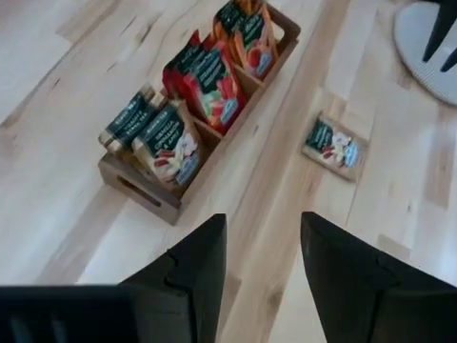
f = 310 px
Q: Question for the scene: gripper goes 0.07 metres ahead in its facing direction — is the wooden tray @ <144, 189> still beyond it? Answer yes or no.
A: yes
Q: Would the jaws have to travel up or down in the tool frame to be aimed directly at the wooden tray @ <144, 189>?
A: down
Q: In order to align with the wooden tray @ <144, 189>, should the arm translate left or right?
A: left
